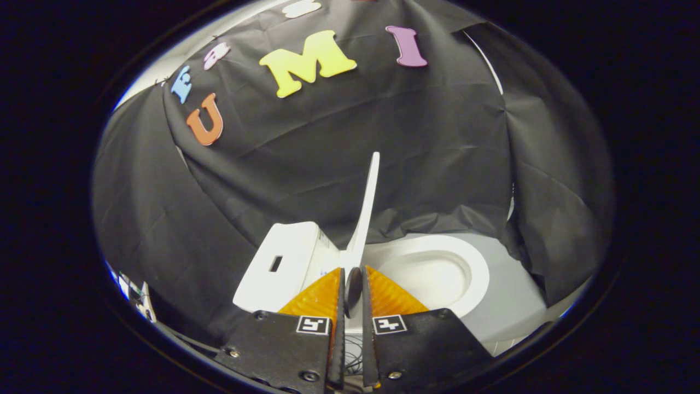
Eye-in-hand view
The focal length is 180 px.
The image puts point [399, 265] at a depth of 509 mm.
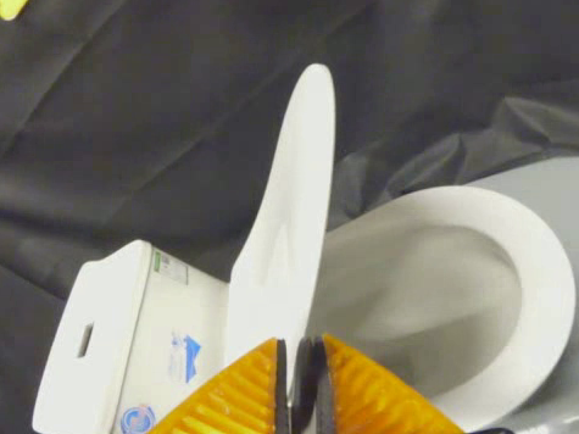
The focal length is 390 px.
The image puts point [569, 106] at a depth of 808 mm.
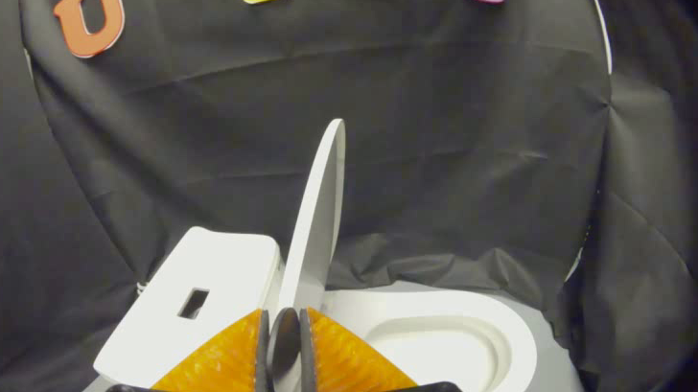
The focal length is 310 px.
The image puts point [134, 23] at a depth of 665 mm.
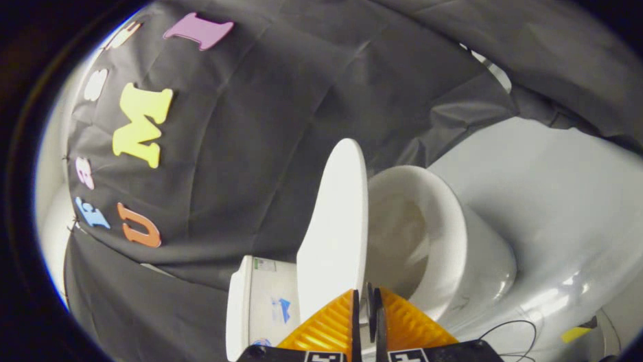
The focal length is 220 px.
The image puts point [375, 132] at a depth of 969 mm.
